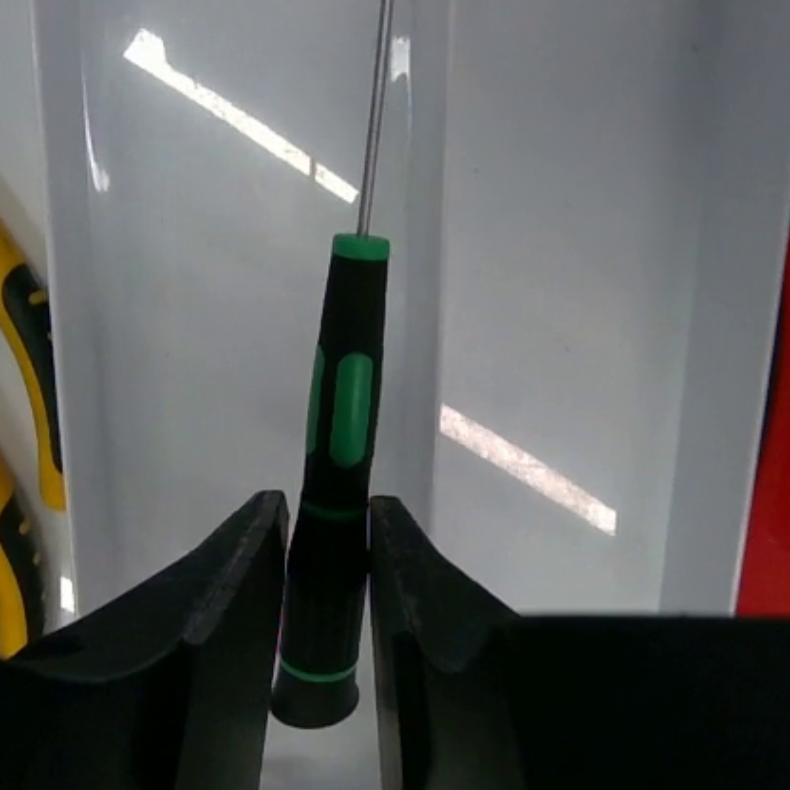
Please tell me the depth of the screwdriver @ (x=314, y=694) as seen from the camera. Tell me briefly.
Approximately 14.3 centimeters.
